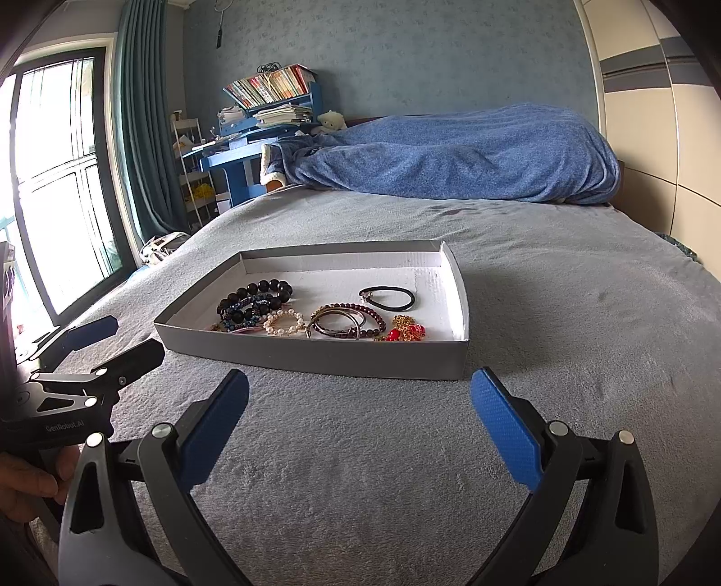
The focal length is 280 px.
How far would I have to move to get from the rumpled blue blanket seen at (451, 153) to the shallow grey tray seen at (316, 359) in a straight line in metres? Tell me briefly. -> Estimated: 0.896 m.
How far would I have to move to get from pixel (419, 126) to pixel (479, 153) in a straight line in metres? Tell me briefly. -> Estimated: 0.323 m.
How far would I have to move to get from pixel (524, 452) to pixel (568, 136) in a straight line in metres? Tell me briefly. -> Estimated: 1.046 m.
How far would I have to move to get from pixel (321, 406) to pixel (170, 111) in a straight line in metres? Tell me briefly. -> Estimated: 2.532 m.
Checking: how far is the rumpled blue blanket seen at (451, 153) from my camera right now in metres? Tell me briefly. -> Close to 0.825 m.
